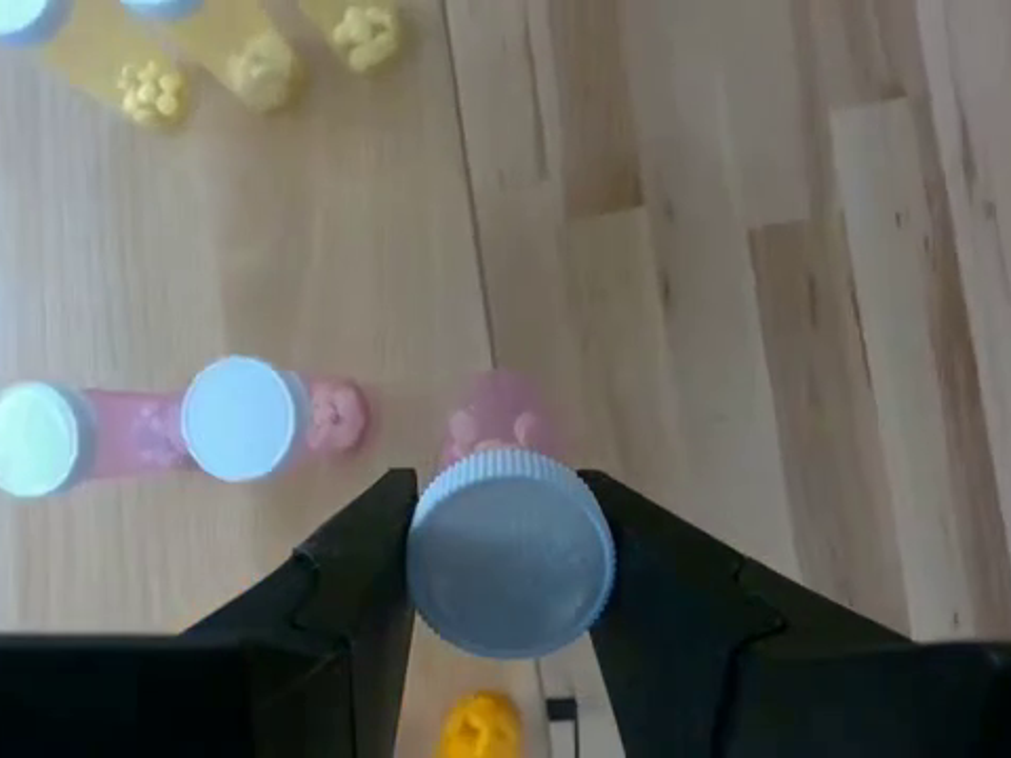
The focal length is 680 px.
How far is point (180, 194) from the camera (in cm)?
21.5
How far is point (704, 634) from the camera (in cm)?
6.5
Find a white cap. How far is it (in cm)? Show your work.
Location: (441, 567)
Endpoints: (511, 447), (511, 657)
Size in pixels = 657 - 447 = 210 px
Physical size: about 2.7 cm
Depth = focal length * physical size / size in pixels = 680 * 2.7 / 210 = 8.7 cm
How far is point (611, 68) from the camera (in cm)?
33.7
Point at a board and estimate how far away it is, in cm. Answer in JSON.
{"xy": [146, 274], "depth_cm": 21.7}
